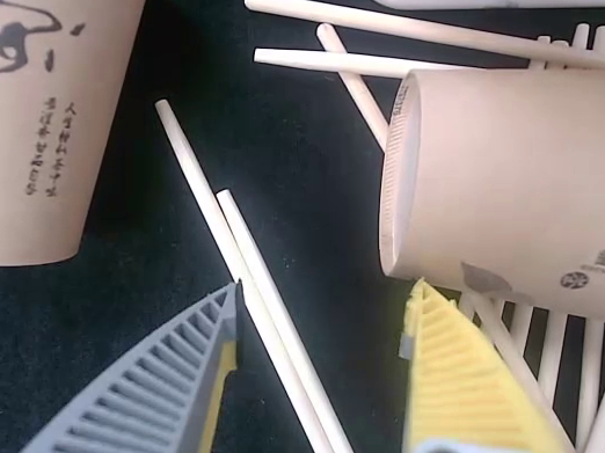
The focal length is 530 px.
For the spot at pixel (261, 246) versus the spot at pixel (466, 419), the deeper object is the spot at pixel (261, 246).
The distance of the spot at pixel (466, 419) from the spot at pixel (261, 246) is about 10 centimetres.
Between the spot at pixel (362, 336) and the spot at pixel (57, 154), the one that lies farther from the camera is the spot at pixel (362, 336).
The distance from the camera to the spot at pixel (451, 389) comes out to 10 centimetres.
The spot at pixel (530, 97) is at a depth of 12 centimetres.
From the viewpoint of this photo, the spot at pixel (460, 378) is 10 centimetres away.
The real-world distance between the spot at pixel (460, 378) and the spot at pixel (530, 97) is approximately 6 centimetres.
